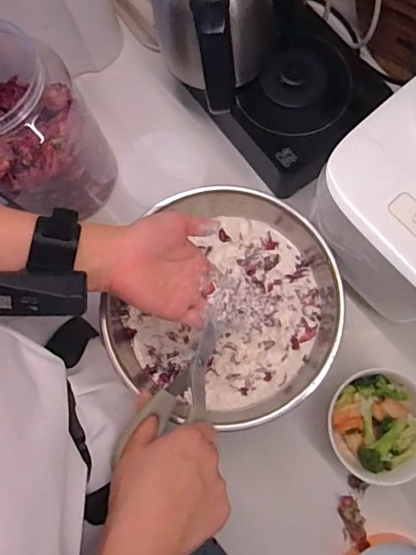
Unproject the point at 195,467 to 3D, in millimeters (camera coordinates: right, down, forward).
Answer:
(-9, 146, 378)

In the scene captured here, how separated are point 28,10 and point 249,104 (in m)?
0.28

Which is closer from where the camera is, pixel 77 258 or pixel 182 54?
pixel 77 258

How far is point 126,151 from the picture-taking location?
0.64 metres

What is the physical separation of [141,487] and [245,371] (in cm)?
21.7

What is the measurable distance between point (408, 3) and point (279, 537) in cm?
65.7

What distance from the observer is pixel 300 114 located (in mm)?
632

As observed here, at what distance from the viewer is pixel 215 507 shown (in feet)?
1.24

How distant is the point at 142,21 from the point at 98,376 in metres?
0.51

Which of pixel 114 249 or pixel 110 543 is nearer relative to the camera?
pixel 110 543

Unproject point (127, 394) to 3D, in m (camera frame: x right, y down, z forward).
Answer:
(-0.075, 0.108, 0.457)

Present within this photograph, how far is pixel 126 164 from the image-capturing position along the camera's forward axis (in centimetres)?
63.2

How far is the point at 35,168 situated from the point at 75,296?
0.665 ft

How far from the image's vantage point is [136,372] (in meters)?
0.55

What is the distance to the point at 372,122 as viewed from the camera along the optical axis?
0.43 meters

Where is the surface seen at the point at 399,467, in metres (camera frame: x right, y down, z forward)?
(0.206, 0.203, 0.510)

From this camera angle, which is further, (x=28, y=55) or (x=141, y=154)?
(x=141, y=154)

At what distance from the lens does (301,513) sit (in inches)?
21.63

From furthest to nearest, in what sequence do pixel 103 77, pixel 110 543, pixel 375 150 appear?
pixel 103 77, pixel 375 150, pixel 110 543

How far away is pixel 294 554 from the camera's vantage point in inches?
21.63

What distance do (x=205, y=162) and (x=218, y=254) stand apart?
0.14 metres

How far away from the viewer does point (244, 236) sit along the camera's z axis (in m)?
0.58

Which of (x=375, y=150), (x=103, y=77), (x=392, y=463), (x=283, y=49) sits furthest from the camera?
(x=103, y=77)
